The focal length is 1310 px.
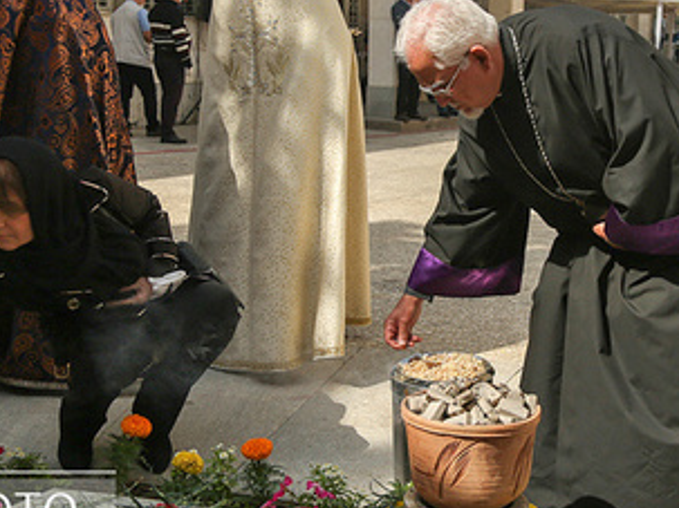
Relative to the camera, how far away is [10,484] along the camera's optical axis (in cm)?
344

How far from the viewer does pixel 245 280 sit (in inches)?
197

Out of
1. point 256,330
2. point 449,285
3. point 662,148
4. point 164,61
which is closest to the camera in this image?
point 662,148

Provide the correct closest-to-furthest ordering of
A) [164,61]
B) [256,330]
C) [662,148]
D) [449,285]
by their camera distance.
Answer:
[662,148] < [449,285] < [256,330] < [164,61]

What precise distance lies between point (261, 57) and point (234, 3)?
226 mm

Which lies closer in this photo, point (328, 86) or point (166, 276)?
point (166, 276)

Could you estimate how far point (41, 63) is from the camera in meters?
4.55

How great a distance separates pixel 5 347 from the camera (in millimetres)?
4694

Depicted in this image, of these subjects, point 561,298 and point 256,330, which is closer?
point 561,298

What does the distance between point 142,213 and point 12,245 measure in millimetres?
568

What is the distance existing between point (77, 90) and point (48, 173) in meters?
1.13

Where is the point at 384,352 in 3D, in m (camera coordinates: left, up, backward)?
(-0.18, -0.40, -5.39)

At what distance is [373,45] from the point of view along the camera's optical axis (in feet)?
57.6

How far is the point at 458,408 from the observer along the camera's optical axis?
10.5 ft

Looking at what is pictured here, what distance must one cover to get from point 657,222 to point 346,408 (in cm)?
169

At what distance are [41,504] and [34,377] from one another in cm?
139

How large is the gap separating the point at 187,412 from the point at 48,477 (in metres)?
1.08

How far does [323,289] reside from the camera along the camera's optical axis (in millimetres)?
5113

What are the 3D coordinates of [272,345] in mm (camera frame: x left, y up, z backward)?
(253, -347, -4973)

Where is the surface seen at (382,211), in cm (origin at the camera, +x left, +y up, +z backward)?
(-30, 30, -936)

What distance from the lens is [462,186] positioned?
386 centimetres

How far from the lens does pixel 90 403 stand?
12.7 feet
